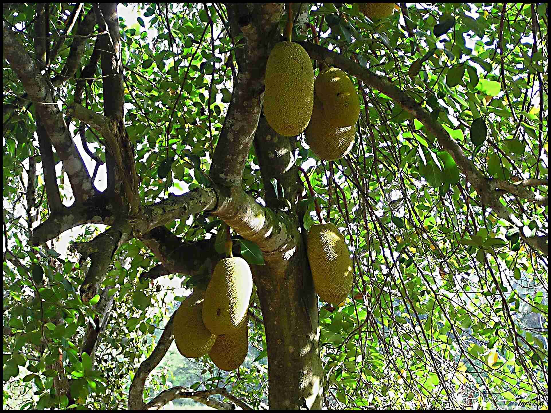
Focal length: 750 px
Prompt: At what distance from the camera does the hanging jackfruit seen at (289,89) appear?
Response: Depth: 320.3 centimeters.

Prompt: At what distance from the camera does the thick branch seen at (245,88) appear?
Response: Depth: 347.6 centimeters.

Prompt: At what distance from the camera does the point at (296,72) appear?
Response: Depth: 318.4 centimeters.

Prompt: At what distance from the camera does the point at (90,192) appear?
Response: Depth: 394.6 centimeters.

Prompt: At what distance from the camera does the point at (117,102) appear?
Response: Depth: 404.5 centimeters.

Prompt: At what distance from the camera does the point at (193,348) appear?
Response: Depth: 383.7 centimeters.

